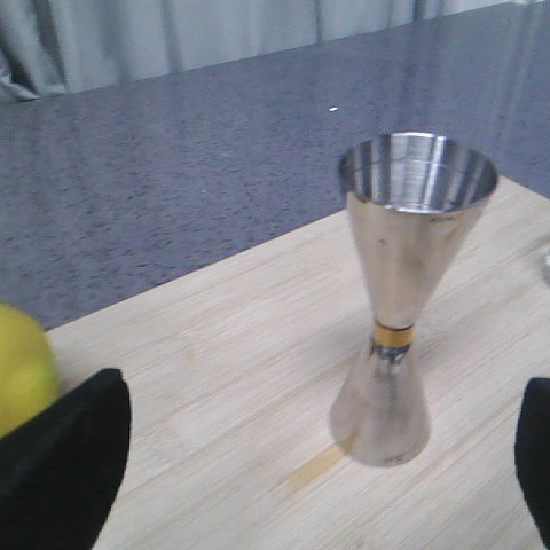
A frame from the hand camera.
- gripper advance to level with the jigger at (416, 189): 9 centimeters
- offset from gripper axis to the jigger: 3 centimeters right and 3 centimeters up
